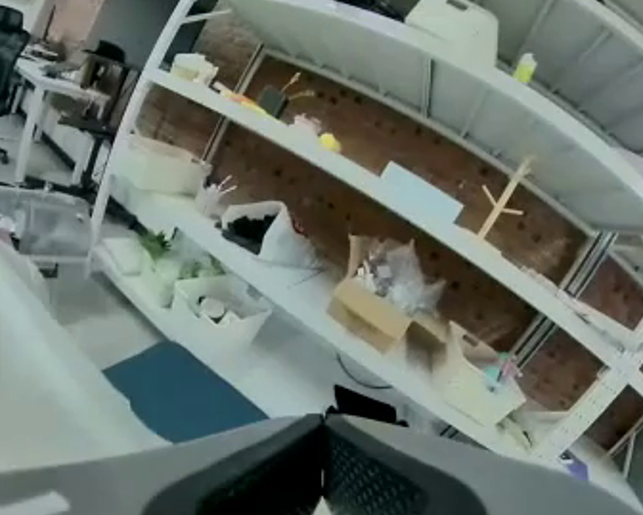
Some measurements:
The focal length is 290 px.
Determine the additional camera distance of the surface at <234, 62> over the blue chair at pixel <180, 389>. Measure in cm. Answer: 94.0 cm
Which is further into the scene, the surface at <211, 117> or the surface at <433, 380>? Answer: the surface at <211, 117>
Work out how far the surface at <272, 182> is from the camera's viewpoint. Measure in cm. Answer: 154.2 cm
